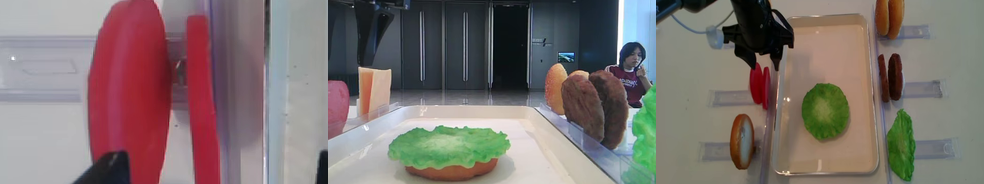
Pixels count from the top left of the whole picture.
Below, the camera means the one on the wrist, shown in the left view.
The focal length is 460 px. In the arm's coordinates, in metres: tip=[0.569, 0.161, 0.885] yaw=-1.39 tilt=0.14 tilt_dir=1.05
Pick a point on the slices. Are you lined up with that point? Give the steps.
Slices: at (129, 98)
Spot straight below the gripper: (242, 62)
Error right in the image: about -0.034 m
Error up in the image: about 0.006 m (measured in the arm's xy plane; from this camera angle, the point appears below the landing spot)
Image right, in the arm's axes = (cos(yaw), sin(yaw)) = (cos(-1.39), sin(-1.39)) = (0.180, -0.984)
Image up, in the arm's axes = (-sin(yaw), cos(yaw)) = (0.984, 0.180)
Move = error right * image right + error up * image up = -0.034 * (0.180, -0.984) + 0.006 * (0.984, 0.180) = (0.000, 0.035) m
Goal = tip + move = (0.569, 0.161) + (0.000, 0.035) = (0.569, 0.196) m
Length of the move = sqrt(0.000^2 + 0.035^2) = 0.035 m
Lined up (within 0.02 m)? 0.035 >= 0.02, so no
